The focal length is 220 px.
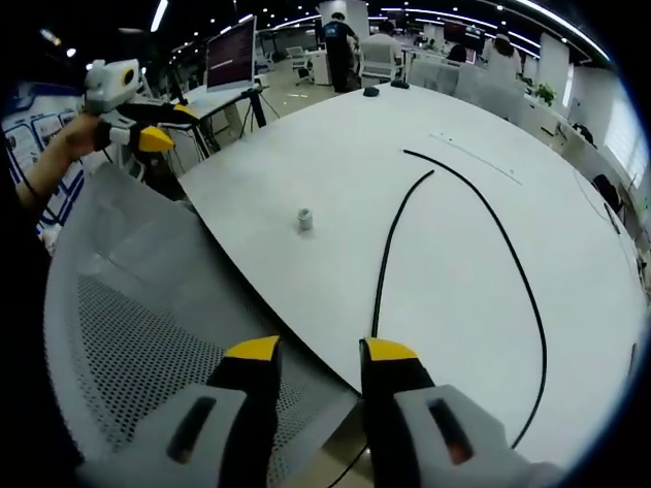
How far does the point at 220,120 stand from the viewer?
2.206 metres

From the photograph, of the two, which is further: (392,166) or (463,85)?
(463,85)

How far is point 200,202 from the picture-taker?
41.8cm

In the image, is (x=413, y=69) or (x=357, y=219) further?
(x=413, y=69)

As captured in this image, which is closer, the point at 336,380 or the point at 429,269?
the point at 336,380

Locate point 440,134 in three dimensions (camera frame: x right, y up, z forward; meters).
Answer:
(0.322, 0.308, 0.497)

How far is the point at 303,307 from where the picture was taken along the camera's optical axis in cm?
26.2

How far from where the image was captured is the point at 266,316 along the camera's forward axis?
0.905ft

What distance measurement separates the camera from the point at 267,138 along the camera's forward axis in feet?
1.813

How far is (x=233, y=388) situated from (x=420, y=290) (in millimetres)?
249

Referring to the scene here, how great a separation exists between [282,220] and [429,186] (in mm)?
278

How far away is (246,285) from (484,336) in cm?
34.2

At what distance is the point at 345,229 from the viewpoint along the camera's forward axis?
32.8cm

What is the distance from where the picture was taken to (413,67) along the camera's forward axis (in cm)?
83.2

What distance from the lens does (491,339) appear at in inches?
7.78

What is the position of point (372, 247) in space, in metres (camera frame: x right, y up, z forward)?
(0.067, -0.004, 0.304)

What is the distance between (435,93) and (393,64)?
162.7cm
